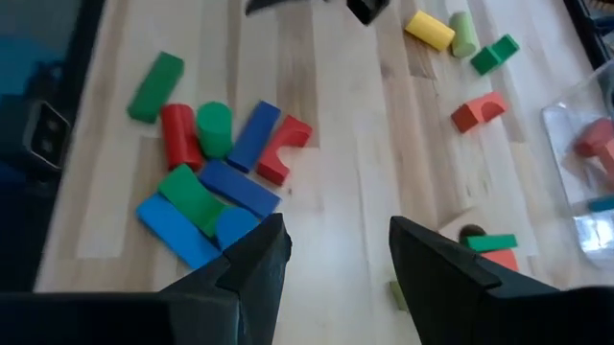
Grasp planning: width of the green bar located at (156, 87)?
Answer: 2.7 cm
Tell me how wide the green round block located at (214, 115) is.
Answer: 2.7 cm
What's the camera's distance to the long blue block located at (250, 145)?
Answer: 30.4 cm
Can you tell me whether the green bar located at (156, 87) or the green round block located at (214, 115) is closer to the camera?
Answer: The green round block
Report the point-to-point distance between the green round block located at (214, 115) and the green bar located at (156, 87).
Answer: 8.9 cm
